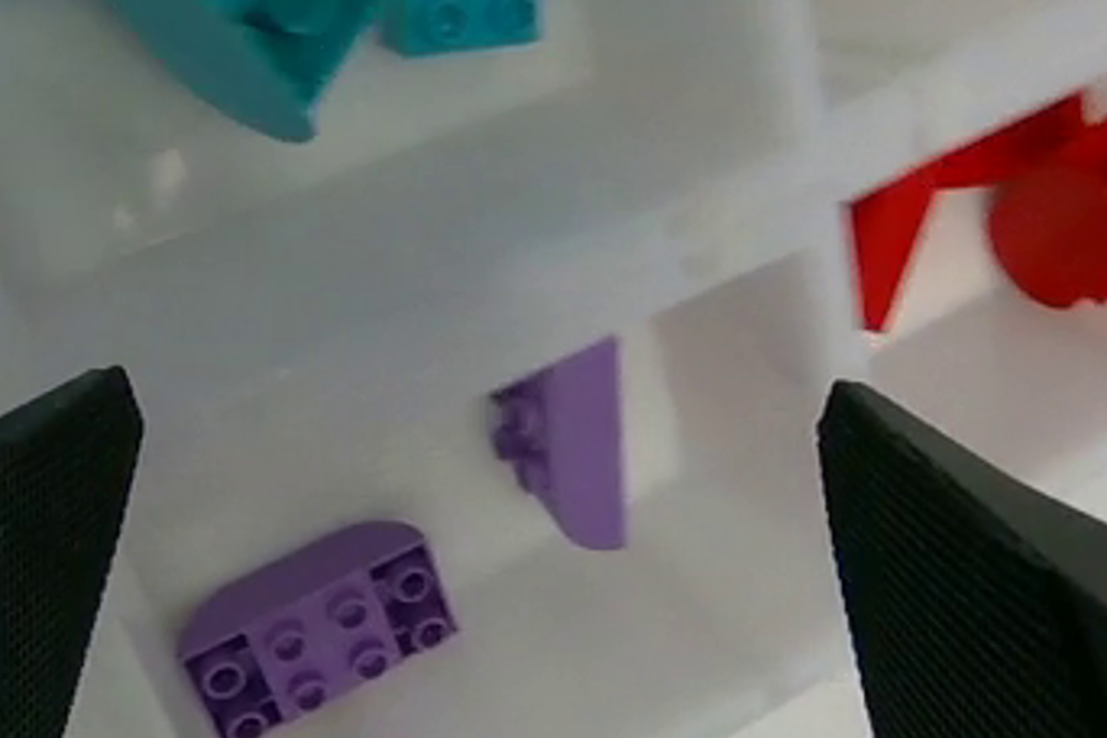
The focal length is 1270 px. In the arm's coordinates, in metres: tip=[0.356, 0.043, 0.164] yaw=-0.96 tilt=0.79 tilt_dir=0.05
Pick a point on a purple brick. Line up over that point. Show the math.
Purple brick: at (551, 419)
Where the gripper would land: (185, 185)
Error right in the image: about 0.075 m
Error up in the image: about -0.056 m
Image right, in the arm's axes = (cos(yaw), sin(yaw)) = (cos(-0.96), sin(-0.96)) = (0.574, -0.819)
Image up, in the arm's axes = (-sin(yaw), cos(yaw)) = (0.819, 0.574)
Move = error right * image right + error up * image up = 0.075 * (0.574, -0.819) + (-0.056) * (0.819, 0.574) = (-0.003, -0.094) m
New position = tip + move = (0.356, 0.043) + (-0.003, -0.094) = (0.353, -0.051) m
Distance to move = sqrt((-0.003)^2 + (-0.094)^2) = 0.094 m
Lined up before moving (within 0.02 m)? 0.094 >= 0.02, so no
